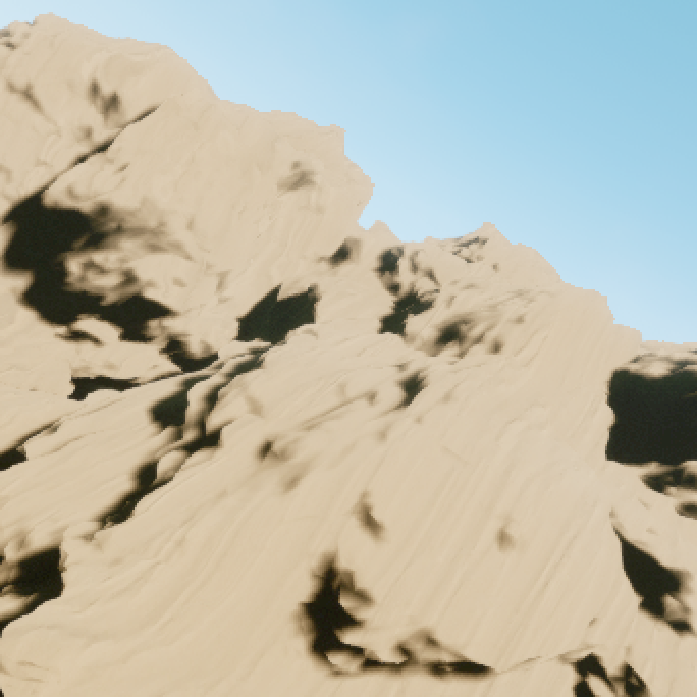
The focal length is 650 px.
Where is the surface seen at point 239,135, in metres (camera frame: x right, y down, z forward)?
(-6.94, -13.79, 43.10)

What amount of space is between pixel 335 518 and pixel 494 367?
12.2m

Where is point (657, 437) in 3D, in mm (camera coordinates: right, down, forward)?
(18947, 5445, 38706)

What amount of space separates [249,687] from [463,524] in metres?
10.6

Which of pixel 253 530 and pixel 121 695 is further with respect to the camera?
pixel 253 530

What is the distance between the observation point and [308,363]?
118 feet

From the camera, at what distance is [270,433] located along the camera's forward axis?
1246 inches

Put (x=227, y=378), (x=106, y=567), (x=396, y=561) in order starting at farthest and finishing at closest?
1. (x=227, y=378)
2. (x=396, y=561)
3. (x=106, y=567)

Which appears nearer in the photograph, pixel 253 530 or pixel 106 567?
pixel 106 567

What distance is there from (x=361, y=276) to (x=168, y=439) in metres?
23.3

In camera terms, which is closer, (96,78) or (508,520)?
(508,520)

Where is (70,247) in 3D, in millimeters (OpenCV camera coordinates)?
(-16963, -6158, 41308)

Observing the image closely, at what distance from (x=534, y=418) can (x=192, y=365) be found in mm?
28210

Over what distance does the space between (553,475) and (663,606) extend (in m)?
9.46

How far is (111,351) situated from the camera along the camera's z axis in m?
46.5

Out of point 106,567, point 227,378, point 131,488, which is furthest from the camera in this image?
point 227,378

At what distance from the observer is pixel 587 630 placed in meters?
29.1

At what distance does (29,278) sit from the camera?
42.8m

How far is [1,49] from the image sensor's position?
36.9 m

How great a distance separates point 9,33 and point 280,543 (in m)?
32.6

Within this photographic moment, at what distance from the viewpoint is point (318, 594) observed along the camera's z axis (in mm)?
27215

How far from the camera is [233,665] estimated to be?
25.7m

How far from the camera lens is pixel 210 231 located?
43324 millimetres
